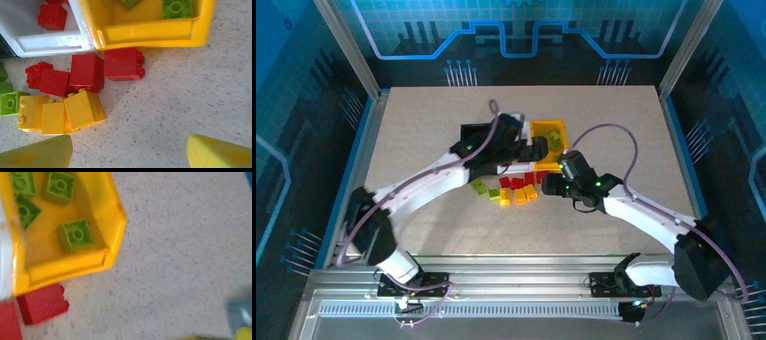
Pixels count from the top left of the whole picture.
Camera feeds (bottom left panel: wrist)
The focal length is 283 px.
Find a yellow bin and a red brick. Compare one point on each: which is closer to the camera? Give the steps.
Yellow bin: pixel (103, 209), depth ≈ 30.7 cm
Red brick: pixel (41, 302), depth ≈ 27.4 cm
Comparison: 27.4 < 30.7
Closer: red brick
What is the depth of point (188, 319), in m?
0.40
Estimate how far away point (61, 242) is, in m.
0.33
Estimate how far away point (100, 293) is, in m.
0.34
